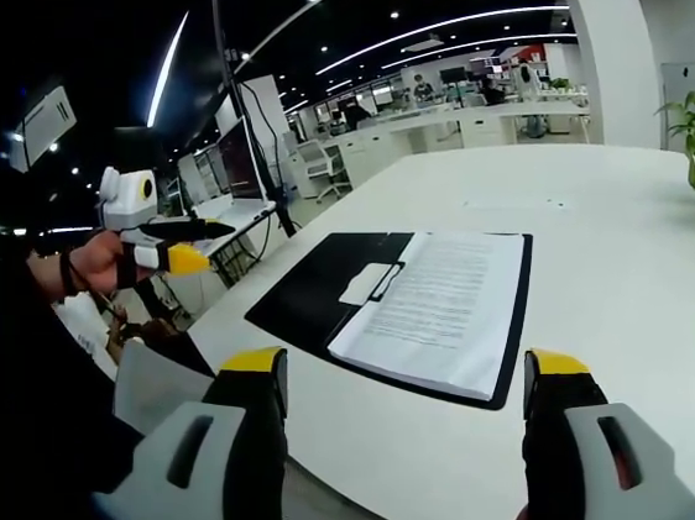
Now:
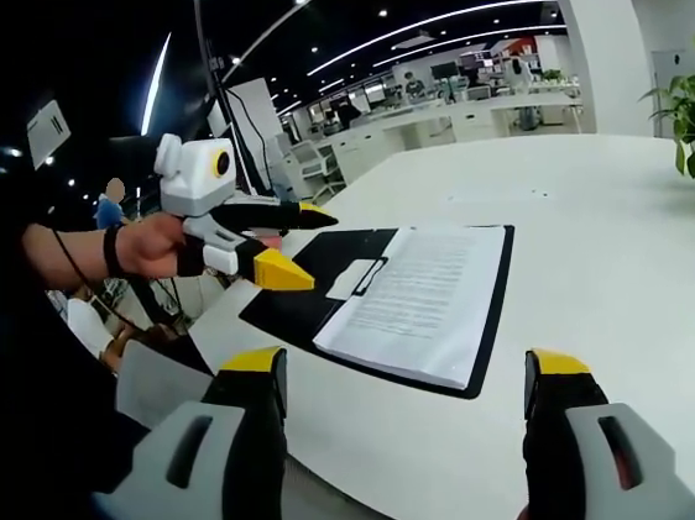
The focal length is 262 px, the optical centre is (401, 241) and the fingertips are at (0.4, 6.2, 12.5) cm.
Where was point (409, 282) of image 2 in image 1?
[429, 289]
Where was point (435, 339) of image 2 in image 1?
[460, 349]
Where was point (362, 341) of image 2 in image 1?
[382, 349]
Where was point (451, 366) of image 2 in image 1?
[477, 377]
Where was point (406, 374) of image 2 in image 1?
[428, 385]
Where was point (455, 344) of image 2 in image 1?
[480, 354]
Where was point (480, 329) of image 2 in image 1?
[503, 339]
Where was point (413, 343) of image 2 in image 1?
[437, 353]
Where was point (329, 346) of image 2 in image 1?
[345, 354]
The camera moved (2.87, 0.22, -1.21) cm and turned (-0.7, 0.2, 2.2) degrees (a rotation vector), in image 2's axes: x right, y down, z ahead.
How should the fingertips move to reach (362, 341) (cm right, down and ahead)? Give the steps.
In image 1: (382, 349)
Lens distortion: small
Corrected for the turn = (382, 349) rotated by (0.7, -0.2, -2.2) degrees = (385, 346)
Shift in x = 385 - 362 = 23 px
Pixels from centre = 385 - 401 = -16 px
Depth = (focal length · move right - pixels from centre · move ahead) / shift = (262 · 2.87 - (-16) · (-1.21)) / 23 = (751.94 - 19.36) / 23 = 732.58 / 23 = 31.9 cm
Right of the camera ≈ -4.9 cm
Down from the camera ≈ 12.9 cm
From the fingertips = (right, down, depth) - fingertips = (-4.9, 12.9, 31.9) - (0.4, 6.2, 12.5) = (-5.3, 6.7, 19.4) cm
Would the fingertips close on that exact spot? no
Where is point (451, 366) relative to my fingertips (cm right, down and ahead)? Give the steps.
In image 1: (477, 377)
Lens distortion: too large to triangulate
Depth by eye ≈ 24.9 cm
Right of the camera ≈ 5.3 cm
Down from the camera ≈ 13.0 cm
From the fingertips = (right, down, depth) - fingertips = (5.3, 13.0, 24.9) - (0.4, 6.2, 12.5) = (4.9, 6.8, 12.4) cm
Would the fingertips close on that exact spot? no
